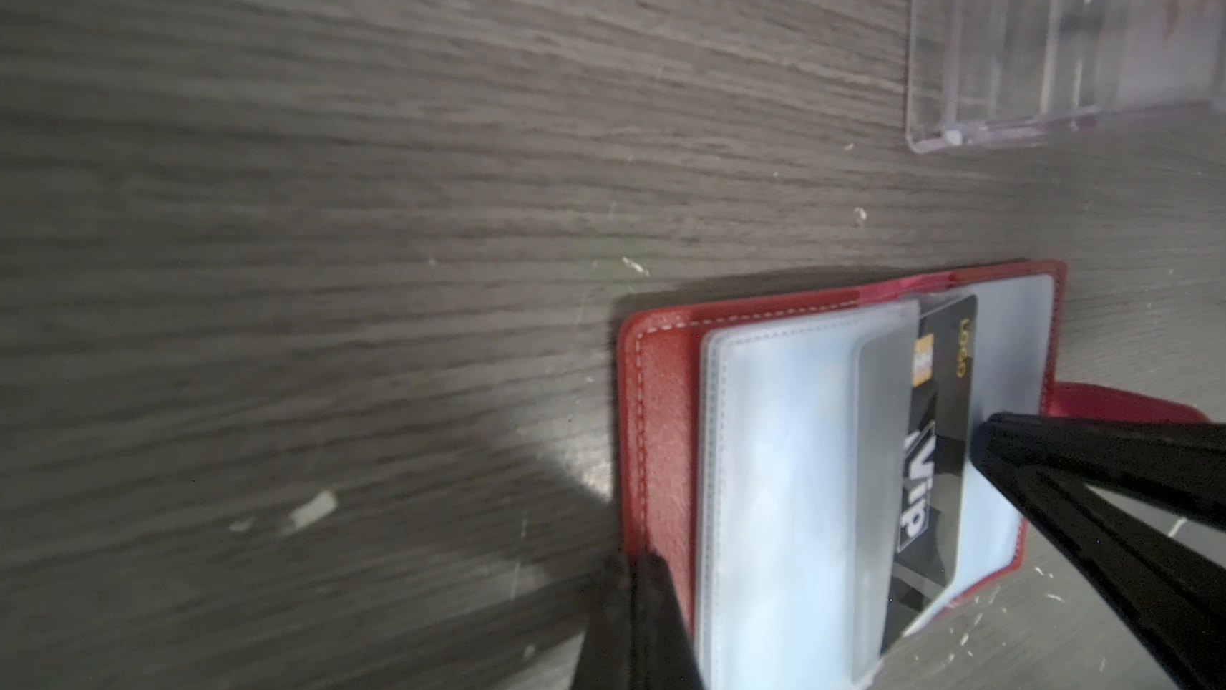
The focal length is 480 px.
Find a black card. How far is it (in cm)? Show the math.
Position in the image: (944, 348)
Edges: (917, 615), (952, 303)
Size in pixels = √((952 - 917)² + (615 - 303)²) = 314 px
Physical size ≈ 8.3 cm
Depth = focal length × physical size / size in pixels = 480 × 8.3 / 314 = 12.7 cm
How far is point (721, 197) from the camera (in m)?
0.093
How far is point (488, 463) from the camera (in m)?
0.081
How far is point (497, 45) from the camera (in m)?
0.071
